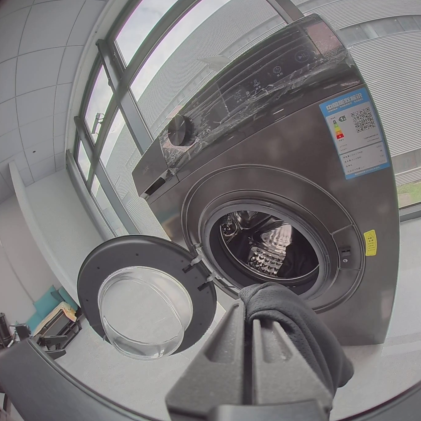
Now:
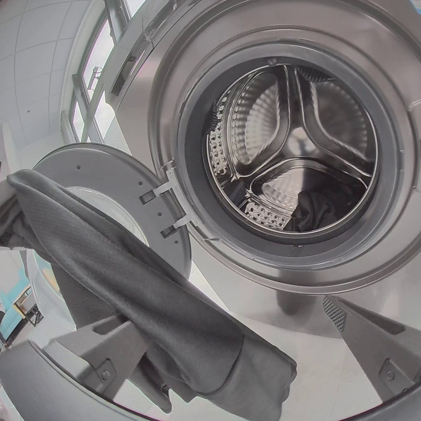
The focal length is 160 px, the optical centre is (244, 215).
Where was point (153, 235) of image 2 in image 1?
[193, 290]
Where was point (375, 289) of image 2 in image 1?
[334, 313]
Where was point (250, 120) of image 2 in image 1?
hidden
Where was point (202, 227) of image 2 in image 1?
[223, 279]
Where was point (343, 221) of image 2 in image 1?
[311, 273]
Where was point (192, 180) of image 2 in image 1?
[215, 256]
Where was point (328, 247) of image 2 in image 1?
[300, 291]
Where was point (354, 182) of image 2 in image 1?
hidden
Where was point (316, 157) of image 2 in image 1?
hidden
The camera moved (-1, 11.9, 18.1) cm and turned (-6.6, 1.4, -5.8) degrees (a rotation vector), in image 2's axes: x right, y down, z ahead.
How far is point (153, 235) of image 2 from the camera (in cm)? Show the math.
Match in image 1: (193, 290)
Lens distortion: too large to triangulate
Estimated depth ~ 28.5 cm
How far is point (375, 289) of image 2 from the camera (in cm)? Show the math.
Match in image 1: (334, 313)
Lens distortion: too large to triangulate
Estimated depth ~ 20.2 cm
